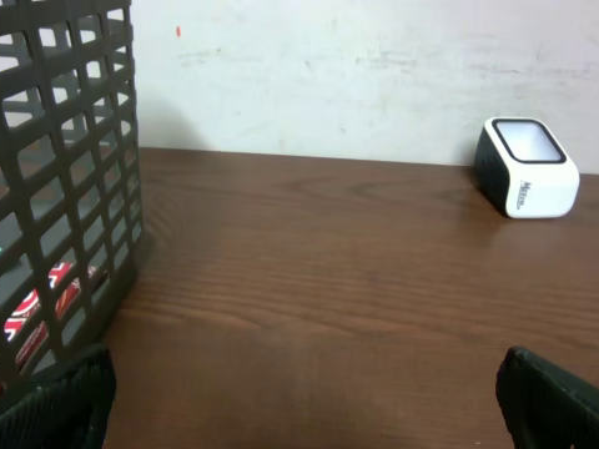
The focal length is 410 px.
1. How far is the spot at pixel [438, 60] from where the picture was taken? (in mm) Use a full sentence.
Relative to the camera, the spot at pixel [438, 60] sits at a depth of 535 mm.
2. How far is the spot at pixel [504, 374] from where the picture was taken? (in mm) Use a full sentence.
Relative to the camera, the spot at pixel [504, 374] sits at a depth of 92 mm.
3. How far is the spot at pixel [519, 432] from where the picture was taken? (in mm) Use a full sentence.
Relative to the camera, the spot at pixel [519, 432] sits at a depth of 86 mm.
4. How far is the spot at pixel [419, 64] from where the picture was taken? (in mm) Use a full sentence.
Relative to the camera, the spot at pixel [419, 64] sits at a depth of 539 mm.
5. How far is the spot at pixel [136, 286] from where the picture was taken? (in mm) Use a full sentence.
Relative to the camera, the spot at pixel [136, 286] sits at a depth of 356 mm.
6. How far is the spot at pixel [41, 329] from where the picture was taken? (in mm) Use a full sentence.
Relative to the camera, the spot at pixel [41, 329] sits at a depth of 220 mm.
